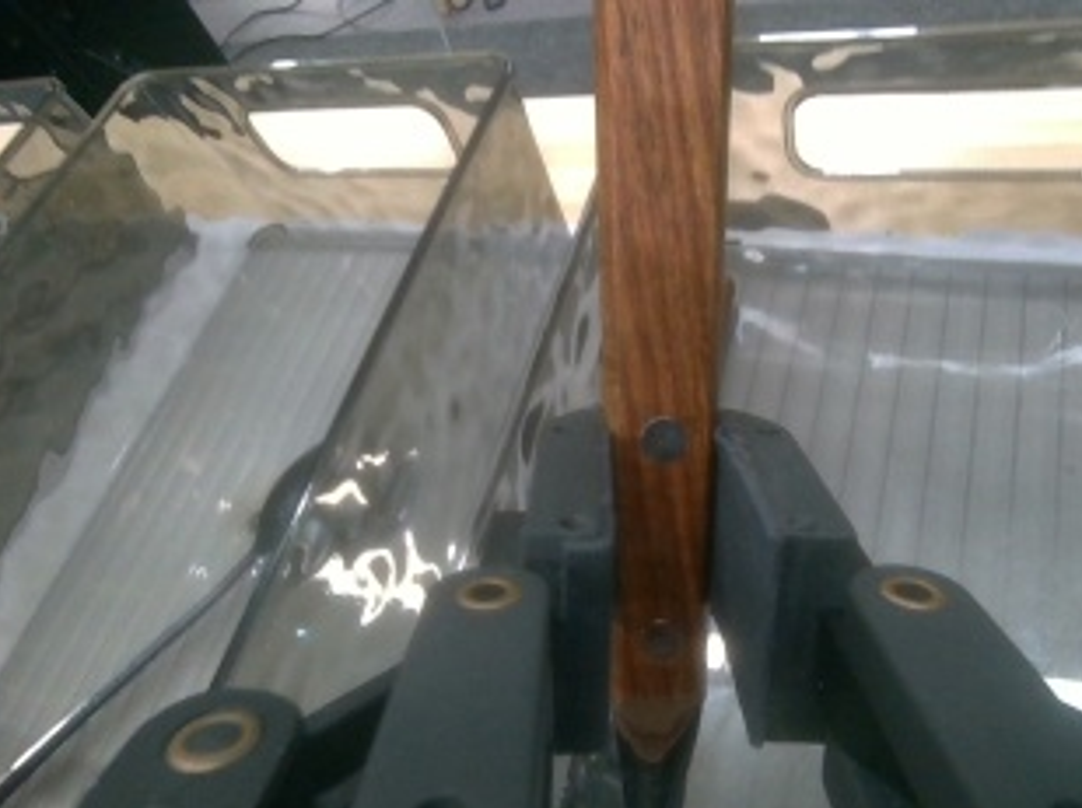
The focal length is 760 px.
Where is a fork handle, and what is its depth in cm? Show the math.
Pixel: (660, 264)
Edges: (604, 381), (716, 381)
Apparent size = 716 − 604 = 112 px
True size ≈ 1.3 cm
Distance from the camera = focal length × true size ÷ apparent size = 760 × 1.3 ÷ 112 = 8.8 cm
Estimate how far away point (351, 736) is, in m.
0.06
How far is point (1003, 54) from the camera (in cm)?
17.9
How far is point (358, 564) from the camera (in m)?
0.18
